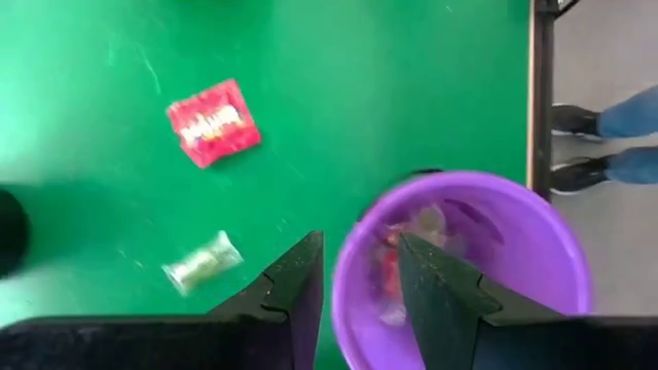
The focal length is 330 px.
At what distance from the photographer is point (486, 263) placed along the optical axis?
301 mm

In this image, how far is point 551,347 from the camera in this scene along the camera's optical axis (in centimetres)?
4.2

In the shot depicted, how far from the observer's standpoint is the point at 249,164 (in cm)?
35.0

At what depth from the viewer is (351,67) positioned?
348 mm

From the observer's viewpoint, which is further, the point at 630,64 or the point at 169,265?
the point at 630,64

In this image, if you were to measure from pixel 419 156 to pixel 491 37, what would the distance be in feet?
0.479

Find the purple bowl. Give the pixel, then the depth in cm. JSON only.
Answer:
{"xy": [524, 242], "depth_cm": 24.9}

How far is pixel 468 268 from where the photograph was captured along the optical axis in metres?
0.077

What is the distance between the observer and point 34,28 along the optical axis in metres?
0.355

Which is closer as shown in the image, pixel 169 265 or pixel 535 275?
pixel 535 275

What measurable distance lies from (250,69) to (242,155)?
92 mm

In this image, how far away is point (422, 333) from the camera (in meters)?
0.084

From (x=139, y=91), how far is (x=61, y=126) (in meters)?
0.094

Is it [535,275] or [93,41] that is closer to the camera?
[535,275]

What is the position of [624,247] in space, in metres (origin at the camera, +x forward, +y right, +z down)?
(1.169, 1.039, 0.209)

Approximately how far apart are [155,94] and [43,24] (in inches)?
5.67

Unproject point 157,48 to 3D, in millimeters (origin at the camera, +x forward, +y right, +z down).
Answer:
(352, -186, -149)

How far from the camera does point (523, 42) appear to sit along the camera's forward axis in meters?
0.345
